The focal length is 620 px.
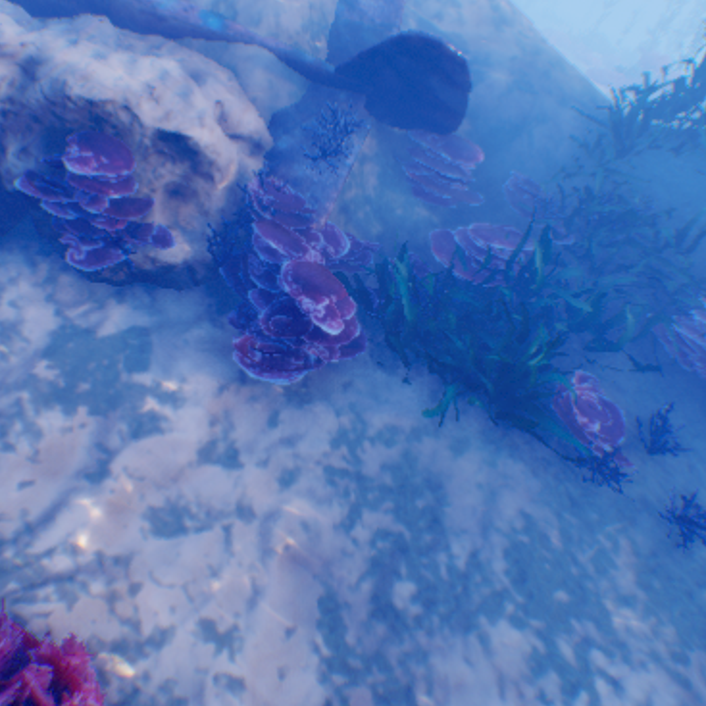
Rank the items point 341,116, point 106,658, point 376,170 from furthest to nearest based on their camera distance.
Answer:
point 376,170 → point 341,116 → point 106,658

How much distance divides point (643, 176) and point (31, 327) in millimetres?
8887

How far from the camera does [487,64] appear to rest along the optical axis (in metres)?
10.7

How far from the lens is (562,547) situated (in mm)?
6370

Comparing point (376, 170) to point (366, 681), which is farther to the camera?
point (376, 170)

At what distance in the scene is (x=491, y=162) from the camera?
33.2 ft

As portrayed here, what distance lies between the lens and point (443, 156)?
884 centimetres

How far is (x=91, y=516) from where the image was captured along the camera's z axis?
5.36m

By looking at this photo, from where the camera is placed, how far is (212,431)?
6470 millimetres

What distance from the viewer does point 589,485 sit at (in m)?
6.93

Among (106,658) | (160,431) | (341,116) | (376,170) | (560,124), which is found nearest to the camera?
(106,658)

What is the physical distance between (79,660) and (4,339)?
143 inches

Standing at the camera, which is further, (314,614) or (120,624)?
(314,614)

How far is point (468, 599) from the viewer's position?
5909 mm

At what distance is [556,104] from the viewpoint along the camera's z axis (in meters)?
10.4

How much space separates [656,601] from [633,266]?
457cm

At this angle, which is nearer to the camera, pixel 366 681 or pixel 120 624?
pixel 120 624

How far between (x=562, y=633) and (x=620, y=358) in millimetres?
3907

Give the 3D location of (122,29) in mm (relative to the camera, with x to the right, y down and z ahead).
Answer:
(-3183, -4474, 7978)

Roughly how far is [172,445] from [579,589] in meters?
4.16

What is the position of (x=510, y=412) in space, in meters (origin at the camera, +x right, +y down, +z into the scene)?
(1.68, 0.60, 6.78)

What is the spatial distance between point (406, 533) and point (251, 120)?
17.9 ft

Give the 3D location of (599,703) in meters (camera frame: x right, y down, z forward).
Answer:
(1.99, 2.81, 5.38)
